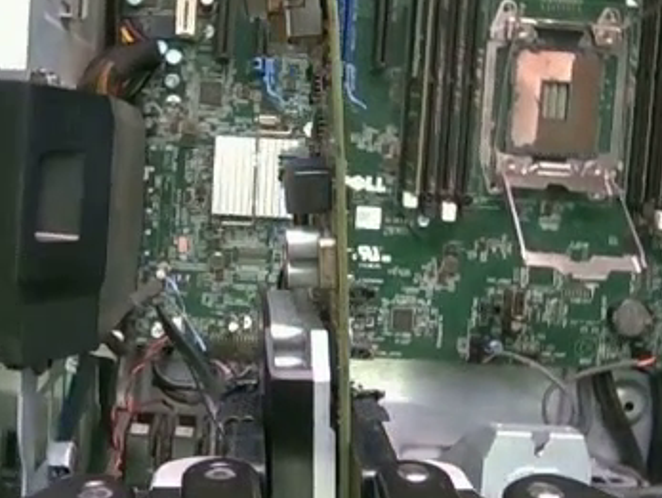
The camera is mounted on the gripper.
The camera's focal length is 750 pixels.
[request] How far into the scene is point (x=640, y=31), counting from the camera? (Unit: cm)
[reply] 41.0 centimetres.
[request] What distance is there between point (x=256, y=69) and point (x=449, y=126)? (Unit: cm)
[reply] 10.6 centimetres.
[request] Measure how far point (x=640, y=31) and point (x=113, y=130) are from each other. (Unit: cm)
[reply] 29.2 centimetres.
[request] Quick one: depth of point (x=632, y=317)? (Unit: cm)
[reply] 42.4 centimetres.
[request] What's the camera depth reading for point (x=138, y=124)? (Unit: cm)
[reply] 34.1 centimetres.
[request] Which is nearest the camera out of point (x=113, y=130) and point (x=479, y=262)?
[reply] Point (x=113, y=130).
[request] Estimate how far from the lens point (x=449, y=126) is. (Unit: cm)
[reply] 40.1 centimetres.
